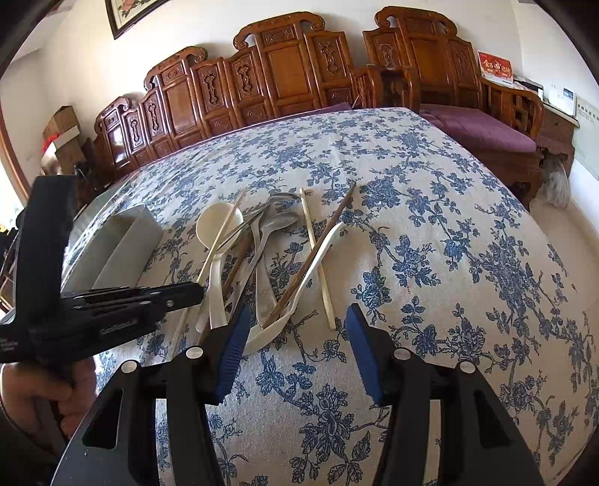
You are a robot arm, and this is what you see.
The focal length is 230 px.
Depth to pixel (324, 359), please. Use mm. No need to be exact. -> 144 mm
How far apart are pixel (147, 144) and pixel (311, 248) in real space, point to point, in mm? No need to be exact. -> 1697 mm
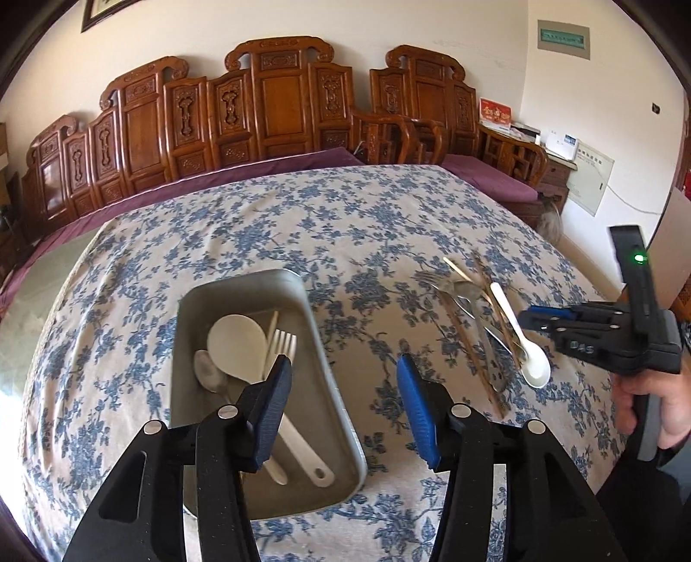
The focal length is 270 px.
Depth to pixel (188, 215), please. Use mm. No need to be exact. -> 459 mm
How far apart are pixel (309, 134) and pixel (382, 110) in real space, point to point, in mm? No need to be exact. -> 406 mm
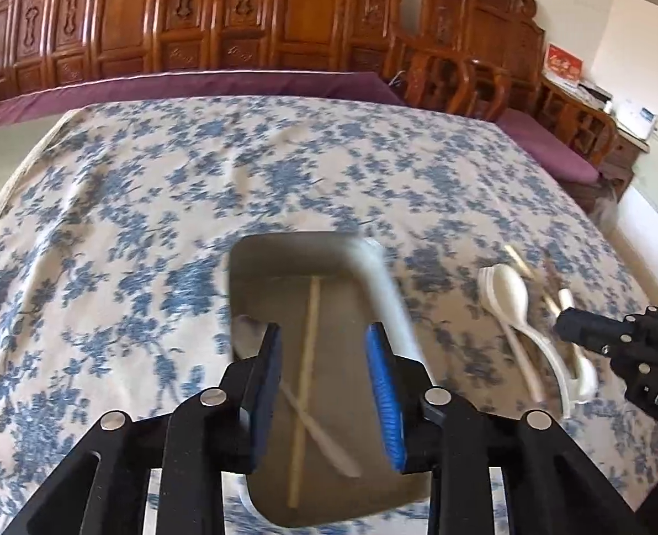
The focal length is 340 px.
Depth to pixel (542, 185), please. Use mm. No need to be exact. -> 552 mm
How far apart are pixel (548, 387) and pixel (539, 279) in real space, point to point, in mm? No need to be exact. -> 152 mm
